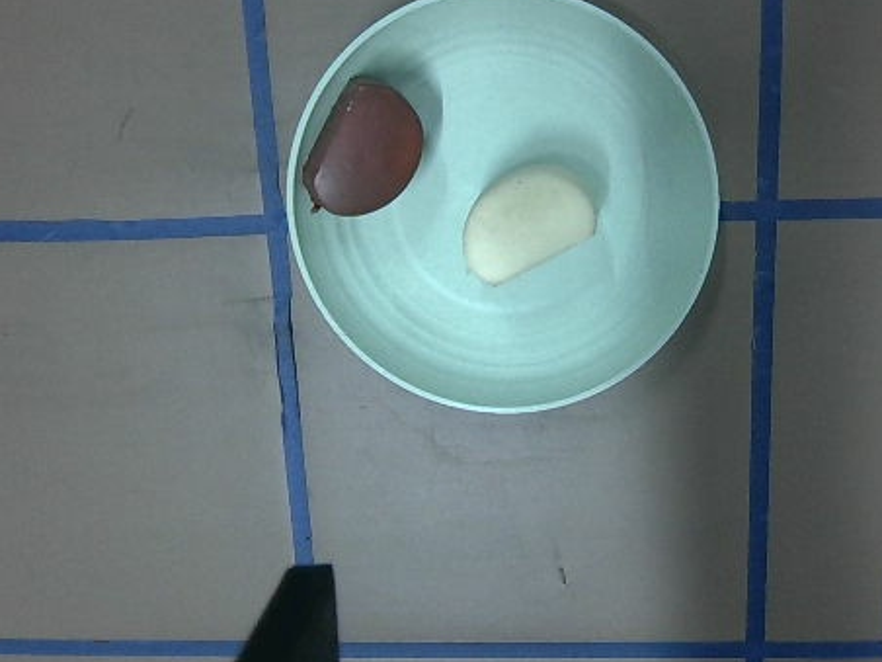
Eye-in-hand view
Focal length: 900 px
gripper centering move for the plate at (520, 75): 2.0 cm to the left, 11.5 cm up.
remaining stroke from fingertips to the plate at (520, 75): 27.7 cm.
